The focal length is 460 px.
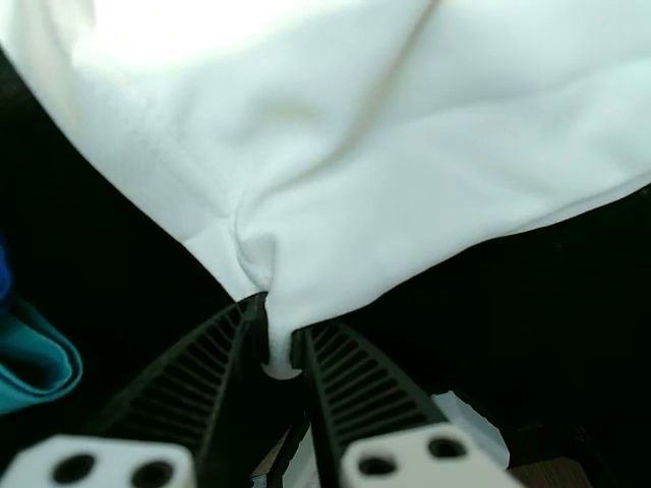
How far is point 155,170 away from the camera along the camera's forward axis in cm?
14.0

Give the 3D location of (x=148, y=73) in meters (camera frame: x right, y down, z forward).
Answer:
(-0.046, -0.045, 0.128)

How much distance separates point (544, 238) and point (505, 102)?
5.2 cm

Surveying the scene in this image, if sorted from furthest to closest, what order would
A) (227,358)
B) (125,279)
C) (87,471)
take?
1. (125,279)
2. (227,358)
3. (87,471)

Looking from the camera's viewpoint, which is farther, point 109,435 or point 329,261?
point 329,261

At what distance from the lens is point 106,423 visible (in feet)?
0.294

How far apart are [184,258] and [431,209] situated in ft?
0.271

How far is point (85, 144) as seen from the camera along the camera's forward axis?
0.443 ft

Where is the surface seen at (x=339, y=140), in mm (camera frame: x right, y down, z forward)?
(7, -29, 137)

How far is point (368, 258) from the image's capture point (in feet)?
0.472

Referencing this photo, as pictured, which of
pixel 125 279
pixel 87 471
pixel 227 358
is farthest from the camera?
pixel 125 279

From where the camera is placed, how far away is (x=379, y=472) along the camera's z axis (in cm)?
8.3

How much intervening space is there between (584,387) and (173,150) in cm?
20.3

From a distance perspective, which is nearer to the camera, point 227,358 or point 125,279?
point 227,358

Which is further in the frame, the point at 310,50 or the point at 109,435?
the point at 310,50

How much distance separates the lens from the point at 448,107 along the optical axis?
13.9cm

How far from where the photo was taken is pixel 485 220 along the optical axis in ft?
0.488

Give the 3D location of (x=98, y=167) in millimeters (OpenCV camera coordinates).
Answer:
(-65, -21, 139)

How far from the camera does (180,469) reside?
0.252 feet

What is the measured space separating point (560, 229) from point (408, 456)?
0.364ft

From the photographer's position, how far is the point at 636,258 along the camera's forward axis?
0.169 m

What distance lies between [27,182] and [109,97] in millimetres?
35

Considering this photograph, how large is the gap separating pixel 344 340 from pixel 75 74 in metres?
0.102
